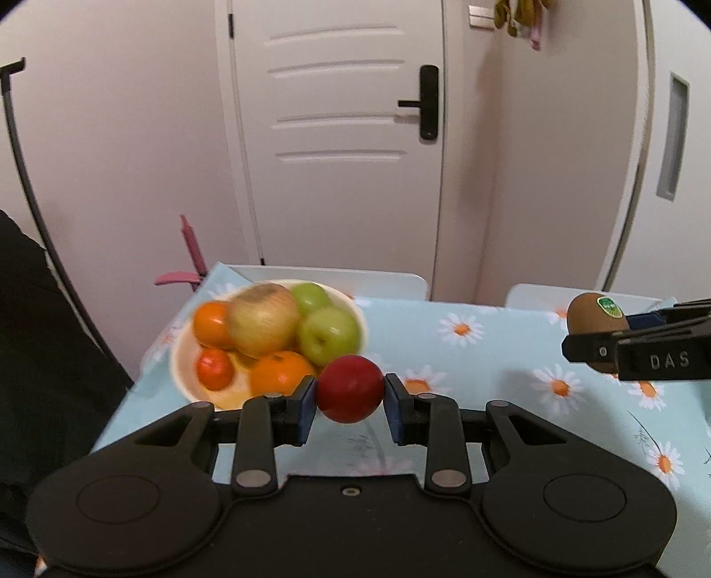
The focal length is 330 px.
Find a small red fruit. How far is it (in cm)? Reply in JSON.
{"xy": [350, 388], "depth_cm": 13.6}
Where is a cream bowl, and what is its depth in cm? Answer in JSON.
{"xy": [185, 369], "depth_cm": 29.5}
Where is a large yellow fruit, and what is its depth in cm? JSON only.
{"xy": [263, 325], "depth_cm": 27.0}
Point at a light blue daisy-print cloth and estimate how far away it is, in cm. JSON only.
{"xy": [489, 369], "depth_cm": 31.2}
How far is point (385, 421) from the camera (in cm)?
27.3
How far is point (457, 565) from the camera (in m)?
0.04
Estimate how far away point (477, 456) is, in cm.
23.0
